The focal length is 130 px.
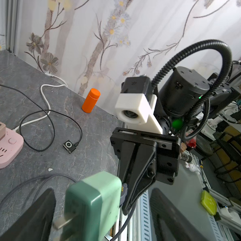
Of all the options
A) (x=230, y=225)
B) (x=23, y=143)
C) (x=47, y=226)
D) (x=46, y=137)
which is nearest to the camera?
(x=47, y=226)

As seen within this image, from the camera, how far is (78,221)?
9.0 cm

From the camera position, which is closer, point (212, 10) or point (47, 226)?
point (47, 226)

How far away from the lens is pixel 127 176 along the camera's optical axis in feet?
0.59

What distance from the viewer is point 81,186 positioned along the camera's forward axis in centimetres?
9.6

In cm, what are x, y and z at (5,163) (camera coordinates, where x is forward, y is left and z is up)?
(30.5, 29.4, -10.3)

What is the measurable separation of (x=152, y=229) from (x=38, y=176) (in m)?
0.38

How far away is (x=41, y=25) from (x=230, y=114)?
108.3 centimetres

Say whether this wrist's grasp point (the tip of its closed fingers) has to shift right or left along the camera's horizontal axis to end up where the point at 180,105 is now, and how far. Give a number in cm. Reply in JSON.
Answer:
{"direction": "right", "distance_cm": 10.7}

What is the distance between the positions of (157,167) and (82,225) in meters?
0.15

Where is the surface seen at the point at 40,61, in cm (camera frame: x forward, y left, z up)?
(71.4, 46.2, 32.1)

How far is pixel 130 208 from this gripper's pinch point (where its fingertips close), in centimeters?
9.0

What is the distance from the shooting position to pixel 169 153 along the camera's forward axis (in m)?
0.21

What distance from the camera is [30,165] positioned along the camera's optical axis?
36.2cm

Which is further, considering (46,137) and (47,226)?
(46,137)

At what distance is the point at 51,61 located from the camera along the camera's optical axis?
0.71 meters

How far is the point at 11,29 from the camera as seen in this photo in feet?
1.99

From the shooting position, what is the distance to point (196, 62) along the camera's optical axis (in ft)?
2.33

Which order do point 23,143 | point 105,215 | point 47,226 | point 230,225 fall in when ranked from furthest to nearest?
1. point 230,225
2. point 23,143
3. point 105,215
4. point 47,226

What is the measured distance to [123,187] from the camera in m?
0.16

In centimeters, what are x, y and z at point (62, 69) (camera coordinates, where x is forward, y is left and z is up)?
(73.7, 33.7, 27.8)

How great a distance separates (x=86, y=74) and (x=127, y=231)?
689mm

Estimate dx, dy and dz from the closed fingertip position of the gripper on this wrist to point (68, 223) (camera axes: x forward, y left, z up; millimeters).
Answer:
(-9, 21, -14)

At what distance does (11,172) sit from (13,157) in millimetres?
35

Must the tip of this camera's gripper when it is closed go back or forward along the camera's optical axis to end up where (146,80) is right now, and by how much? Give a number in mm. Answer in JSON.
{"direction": "forward", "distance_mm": 62}

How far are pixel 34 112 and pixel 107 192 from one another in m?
0.51

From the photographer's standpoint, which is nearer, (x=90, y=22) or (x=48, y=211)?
(x=48, y=211)
